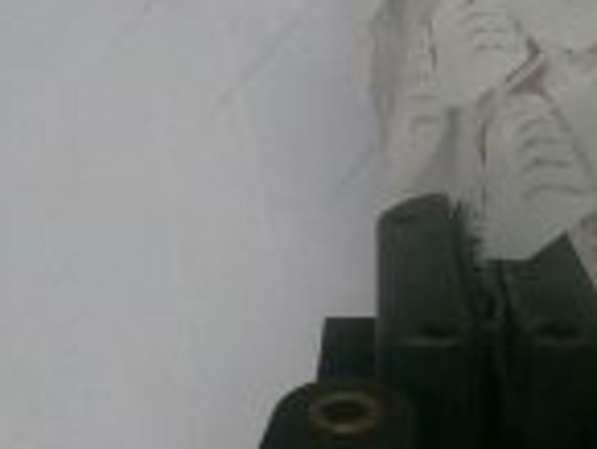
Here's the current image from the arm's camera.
Q1. distance camera the point at column 364, row 179
(Unit: inches)
A1. 6.2 inches.

Q2. Where along the depth axis is the point at column 397, row 327, counting from the camera (inches)?
A2. 3.1 inches.

Q3. what is distance between the point at column 174, row 335 and the point at column 364, row 179
(Unit: inches)
A3. 1.7 inches.

Q4. From the camera, how far is the point at column 30, row 170 (inches)?
A4. 7.0 inches.

Q5. Taking 2.9 inches as the threshold, is the point at column 72, row 273 beyond it from the camera? (yes/no)
A5. Yes.

Q6. From where this photo was taken, how far away is the point at column 84, row 278 (inches)?
A6. 6.5 inches.

Q7. From this vantage point, how far off is the point at column 174, row 335 (inches)?
A7. 6.1 inches.

Q8. Is the separation between the point at column 347, row 228 and the camera under 4 inches? (yes/no)
A8. No.

